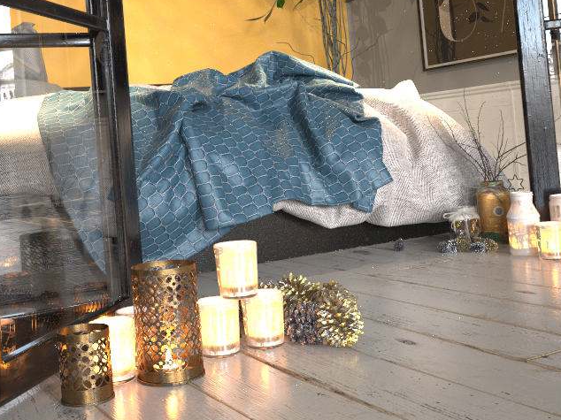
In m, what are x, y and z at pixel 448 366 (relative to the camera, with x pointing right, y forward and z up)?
(0.27, 1.32, -0.25)

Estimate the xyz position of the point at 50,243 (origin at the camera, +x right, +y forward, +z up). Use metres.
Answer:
(-0.41, 1.37, -0.06)

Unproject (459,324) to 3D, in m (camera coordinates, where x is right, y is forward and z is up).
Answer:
(0.34, 1.57, -0.22)

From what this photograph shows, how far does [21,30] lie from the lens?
51.0 inches

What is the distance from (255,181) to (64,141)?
0.94 metres

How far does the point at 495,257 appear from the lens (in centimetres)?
232

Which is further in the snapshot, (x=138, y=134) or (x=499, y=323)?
(x=138, y=134)

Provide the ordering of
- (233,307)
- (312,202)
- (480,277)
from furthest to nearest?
(312,202)
(480,277)
(233,307)

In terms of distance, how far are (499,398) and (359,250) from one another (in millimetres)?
1488

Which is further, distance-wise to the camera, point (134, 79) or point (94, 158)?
point (134, 79)

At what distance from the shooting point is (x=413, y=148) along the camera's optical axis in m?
2.72

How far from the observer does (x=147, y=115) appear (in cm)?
231

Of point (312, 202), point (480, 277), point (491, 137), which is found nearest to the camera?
point (480, 277)

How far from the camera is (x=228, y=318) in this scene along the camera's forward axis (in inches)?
56.3

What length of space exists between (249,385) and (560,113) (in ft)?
4.94

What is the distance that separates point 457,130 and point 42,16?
6.19 feet

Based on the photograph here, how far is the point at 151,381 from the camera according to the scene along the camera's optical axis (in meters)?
1.30

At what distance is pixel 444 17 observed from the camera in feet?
14.8

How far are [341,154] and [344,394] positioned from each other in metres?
1.35

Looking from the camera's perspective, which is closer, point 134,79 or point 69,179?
point 69,179

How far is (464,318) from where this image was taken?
1622mm

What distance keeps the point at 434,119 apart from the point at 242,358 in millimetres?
1600

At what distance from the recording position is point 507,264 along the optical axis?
7.21ft
